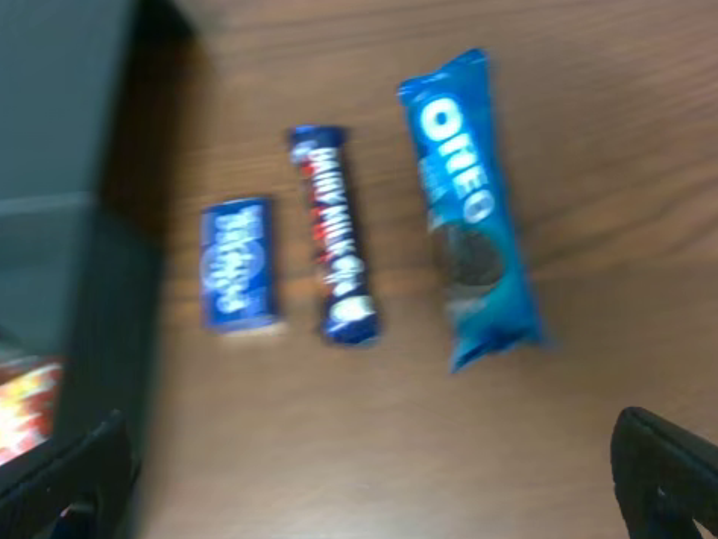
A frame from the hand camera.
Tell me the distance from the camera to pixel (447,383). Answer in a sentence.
In camera coordinates, pixel (447,383) has a depth of 272 millimeters.

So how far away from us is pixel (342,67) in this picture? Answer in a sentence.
The camera sees pixel (342,67) at a depth of 353 millimeters.

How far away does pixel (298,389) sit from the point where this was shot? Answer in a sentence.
The distance from the camera to pixel (298,389) comes out to 286 millimeters.

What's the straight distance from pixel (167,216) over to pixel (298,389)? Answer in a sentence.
The estimated distance from pixel (298,389) to pixel (167,216) is 153 millimeters.

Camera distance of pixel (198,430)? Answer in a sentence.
The distance from the camera to pixel (198,430) comes out to 289 millimeters.

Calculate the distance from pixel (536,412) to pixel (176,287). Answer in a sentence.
A straight line from pixel (536,412) to pixel (176,287) would be 230 millimeters long.

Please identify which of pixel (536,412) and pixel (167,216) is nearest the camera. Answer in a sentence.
Of pixel (536,412) and pixel (167,216), the camera is closer to pixel (536,412).

